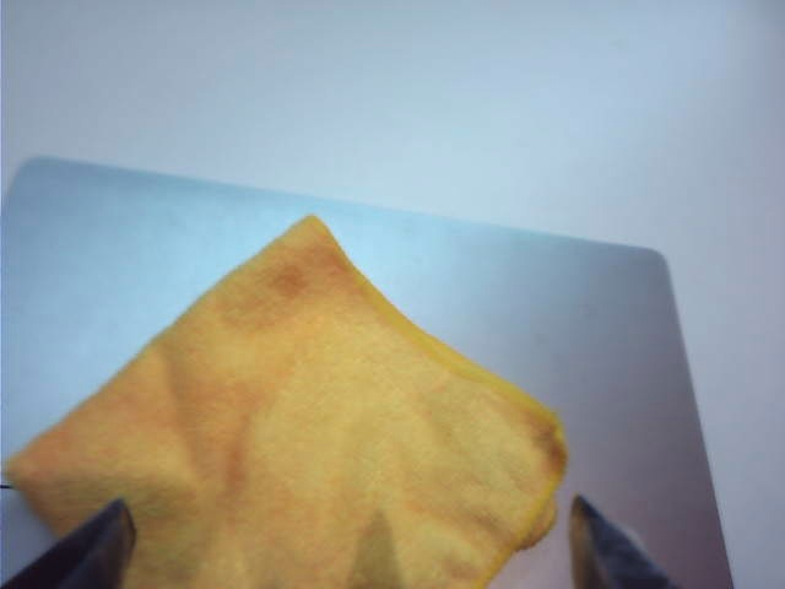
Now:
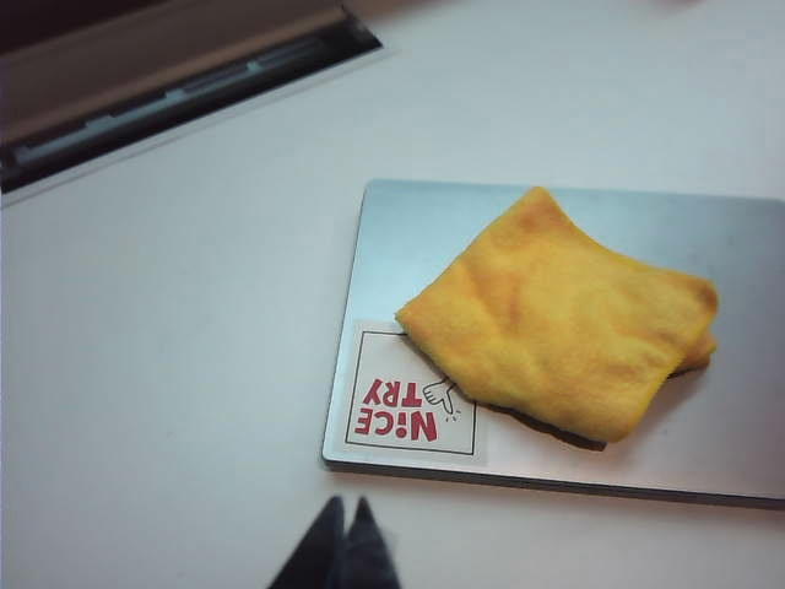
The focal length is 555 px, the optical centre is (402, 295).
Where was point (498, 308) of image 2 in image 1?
[209, 457]
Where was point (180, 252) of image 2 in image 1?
out of view
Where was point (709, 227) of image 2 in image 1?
[563, 285]
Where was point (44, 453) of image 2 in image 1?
out of view
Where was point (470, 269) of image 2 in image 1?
[172, 367]
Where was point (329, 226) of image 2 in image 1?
out of view
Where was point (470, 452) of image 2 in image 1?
out of view
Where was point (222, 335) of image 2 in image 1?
out of view
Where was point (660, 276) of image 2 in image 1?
[488, 397]
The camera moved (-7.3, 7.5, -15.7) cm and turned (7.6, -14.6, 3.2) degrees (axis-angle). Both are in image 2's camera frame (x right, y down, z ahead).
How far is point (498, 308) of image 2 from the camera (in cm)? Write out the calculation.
In image 1: (209, 457)
Lens distortion: small
Corrected for the turn = (209, 457) rotated by (-7.6, 14.6, -3.2) degrees = (363, 537)
Parallax in y = 537 − 308 = 229 px
Pixels from centre = 537 − 295 = 242 px
Depth = (focal length × move down − pixels from centre × move ahead) / parallax = (555 × 7.5 − 242 × (-15.7)) / 229 = (4162.5 − (-3799.4)) / 229 = 7961.9 / 229 = 34.8 cm
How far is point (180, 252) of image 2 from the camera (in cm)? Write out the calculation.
In image 1: out of view, so can't triangulate
Estimated depth ≈ 43.4 cm
